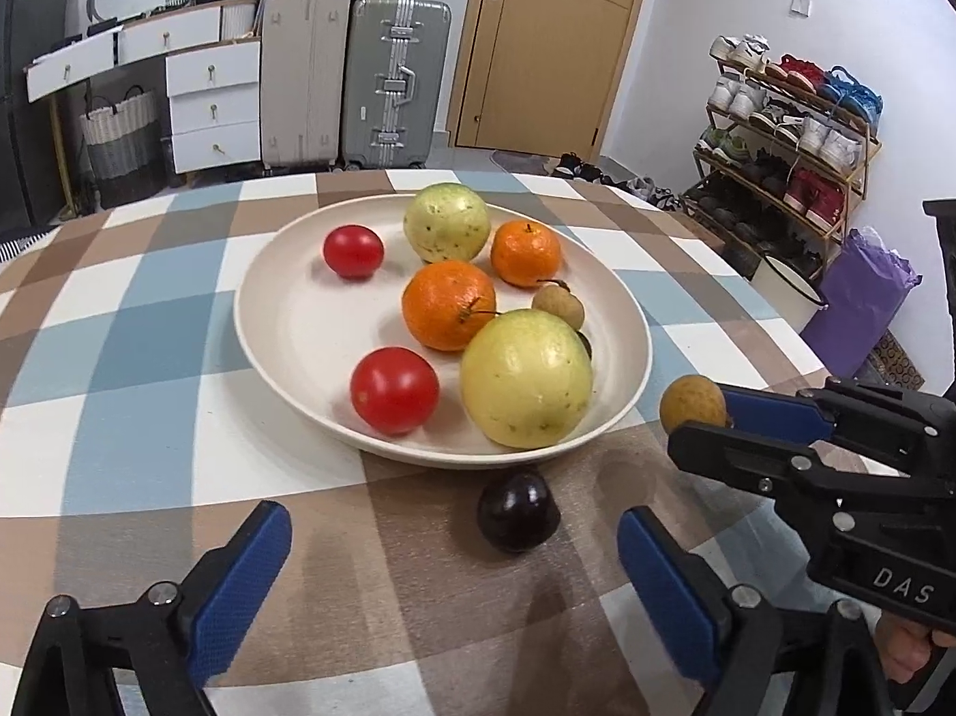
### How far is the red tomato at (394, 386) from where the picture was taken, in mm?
~138 mm

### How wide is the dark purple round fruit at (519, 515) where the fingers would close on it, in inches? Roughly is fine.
~1 in

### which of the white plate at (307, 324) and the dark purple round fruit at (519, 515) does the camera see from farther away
the white plate

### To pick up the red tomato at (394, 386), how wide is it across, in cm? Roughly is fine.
~3 cm

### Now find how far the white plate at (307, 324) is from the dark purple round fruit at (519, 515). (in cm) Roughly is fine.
~13 cm

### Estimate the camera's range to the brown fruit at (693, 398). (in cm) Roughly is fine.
~13 cm

